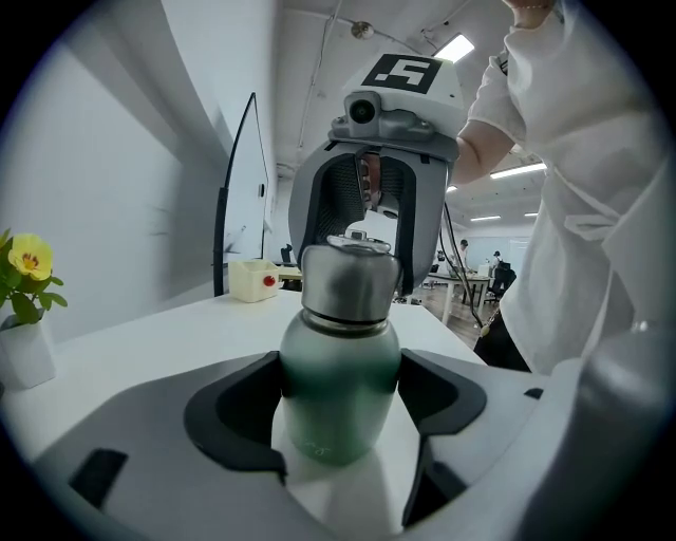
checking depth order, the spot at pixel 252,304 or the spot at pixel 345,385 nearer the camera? The spot at pixel 345,385.
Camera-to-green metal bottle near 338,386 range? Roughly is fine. About 7 centimeters.
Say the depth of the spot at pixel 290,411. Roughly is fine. About 8 centimeters.
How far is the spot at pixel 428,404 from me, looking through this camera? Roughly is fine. About 6 centimeters.
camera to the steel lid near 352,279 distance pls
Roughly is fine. About 7 centimeters.
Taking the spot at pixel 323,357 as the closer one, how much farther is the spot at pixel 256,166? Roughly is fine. About 90 centimeters.
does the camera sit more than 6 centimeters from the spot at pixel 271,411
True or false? True.
